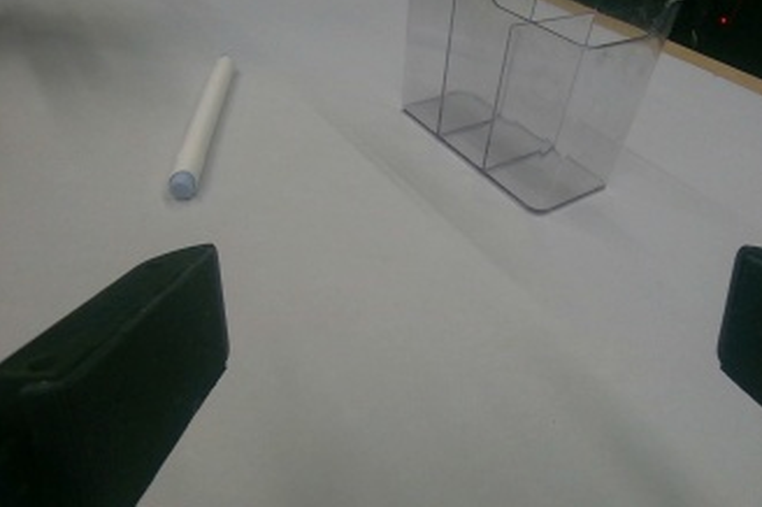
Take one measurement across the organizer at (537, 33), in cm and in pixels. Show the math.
Real size ≈ 13.1 cm
Edges: (407, 29), (635, 112)
Size in the image = √((635 − 407)² + (112 − 29)²) = 243 px
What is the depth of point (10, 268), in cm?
19.2
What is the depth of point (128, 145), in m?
0.263
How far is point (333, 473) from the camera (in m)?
0.147
